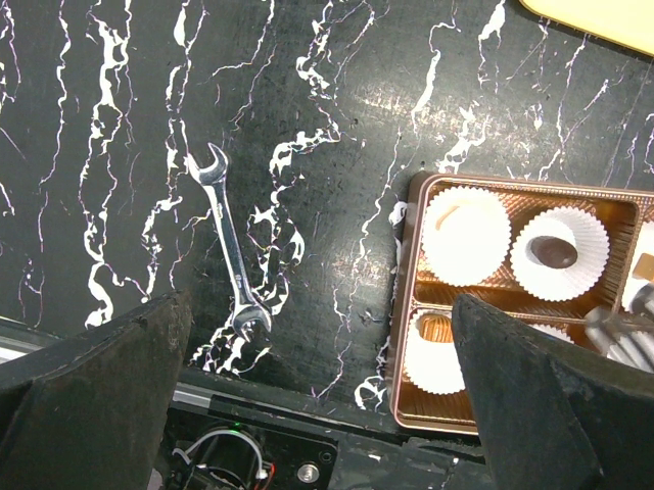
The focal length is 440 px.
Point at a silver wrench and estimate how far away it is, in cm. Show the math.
Position in the image: (251, 313)
Opposite edges: (208, 166), (252, 328)
Size in pixels = sqrt((252 - 208)^2 + (328 - 166)^2) = 168 px
Actual size: about 14.6 cm
Depth = focal length * actual size / size in pixels = 440 * 14.6 / 168 = 38.2 cm
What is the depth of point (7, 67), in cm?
35.4
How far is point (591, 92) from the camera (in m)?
0.34
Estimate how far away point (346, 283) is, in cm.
38.5
